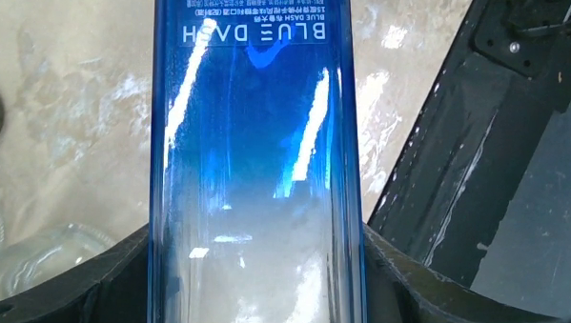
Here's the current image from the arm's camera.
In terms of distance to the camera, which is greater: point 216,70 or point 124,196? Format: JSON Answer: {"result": "point 124,196"}
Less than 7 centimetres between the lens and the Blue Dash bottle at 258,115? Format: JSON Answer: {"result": false}
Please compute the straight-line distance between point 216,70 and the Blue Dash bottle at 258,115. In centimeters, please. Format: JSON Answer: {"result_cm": 1.8}
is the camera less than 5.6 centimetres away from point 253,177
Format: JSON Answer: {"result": false}
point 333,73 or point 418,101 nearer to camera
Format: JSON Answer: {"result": "point 333,73"}
